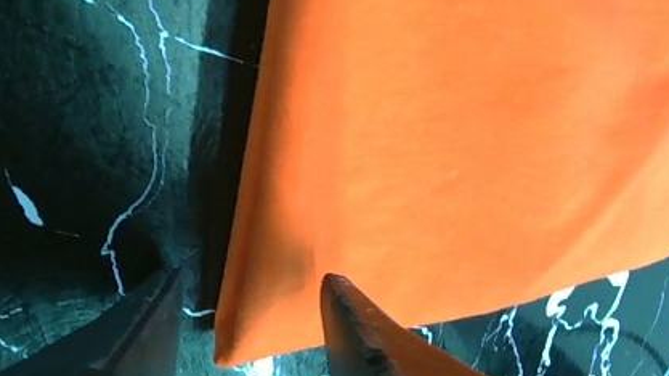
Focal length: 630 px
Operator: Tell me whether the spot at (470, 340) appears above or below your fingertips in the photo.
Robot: Below.
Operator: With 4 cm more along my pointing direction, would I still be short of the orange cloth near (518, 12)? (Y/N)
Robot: Y
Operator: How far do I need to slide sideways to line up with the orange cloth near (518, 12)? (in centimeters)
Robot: 6.8 cm right.
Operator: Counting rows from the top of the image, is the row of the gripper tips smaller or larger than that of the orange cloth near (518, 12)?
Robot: Larger.
